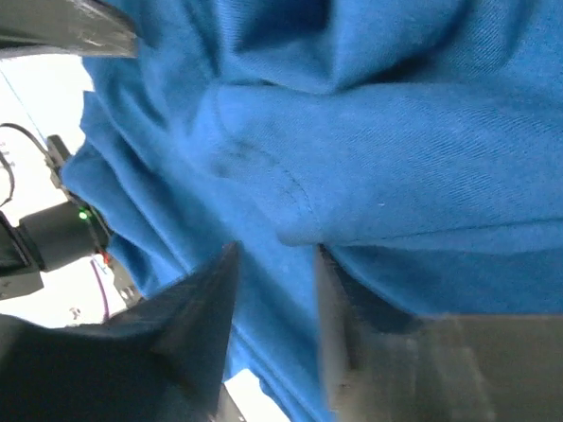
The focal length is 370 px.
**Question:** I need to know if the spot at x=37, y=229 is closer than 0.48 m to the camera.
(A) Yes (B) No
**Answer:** (A)

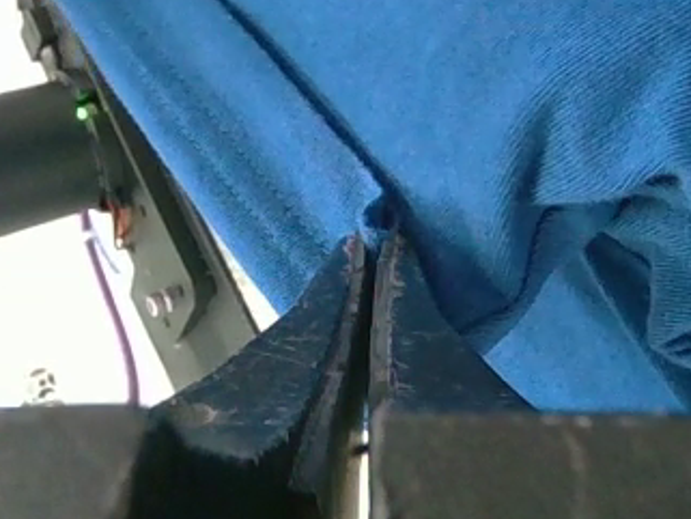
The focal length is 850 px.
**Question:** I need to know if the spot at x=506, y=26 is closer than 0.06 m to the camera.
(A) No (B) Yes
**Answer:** (A)

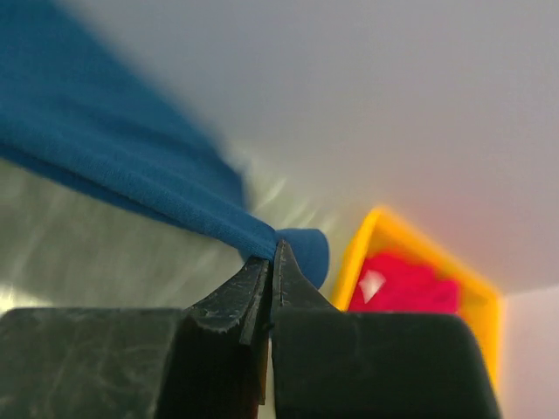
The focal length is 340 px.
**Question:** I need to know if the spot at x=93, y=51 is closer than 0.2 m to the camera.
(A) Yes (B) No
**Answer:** (B)

